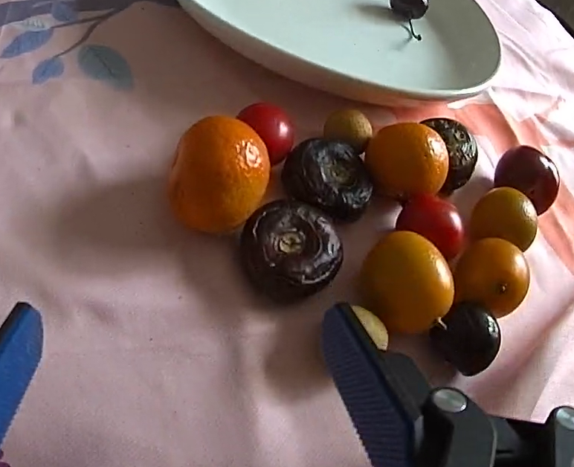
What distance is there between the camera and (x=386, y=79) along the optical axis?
267 mm

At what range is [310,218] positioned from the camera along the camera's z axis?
0.595 feet

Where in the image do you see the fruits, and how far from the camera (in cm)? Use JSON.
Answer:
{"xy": [219, 175], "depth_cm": 16.0}

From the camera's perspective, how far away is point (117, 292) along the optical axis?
6.35 inches

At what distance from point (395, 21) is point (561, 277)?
0.701ft

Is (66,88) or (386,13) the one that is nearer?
(66,88)

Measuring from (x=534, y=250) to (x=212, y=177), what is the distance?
7.52 inches

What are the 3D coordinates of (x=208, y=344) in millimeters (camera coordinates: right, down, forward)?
(-27, 41, 161)

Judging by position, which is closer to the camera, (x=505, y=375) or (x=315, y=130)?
(x=505, y=375)

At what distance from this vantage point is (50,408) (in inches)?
5.16

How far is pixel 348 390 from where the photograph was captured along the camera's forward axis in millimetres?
107

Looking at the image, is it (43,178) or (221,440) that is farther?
(43,178)

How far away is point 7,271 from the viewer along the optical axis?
15.0cm

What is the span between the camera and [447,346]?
0.171 m

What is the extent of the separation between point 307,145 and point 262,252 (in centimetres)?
5.7

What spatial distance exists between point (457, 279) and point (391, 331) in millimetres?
37

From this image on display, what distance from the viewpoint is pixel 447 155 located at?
0.678 feet

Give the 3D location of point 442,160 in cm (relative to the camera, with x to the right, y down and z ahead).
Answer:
(7.4, -3.2, 20.3)
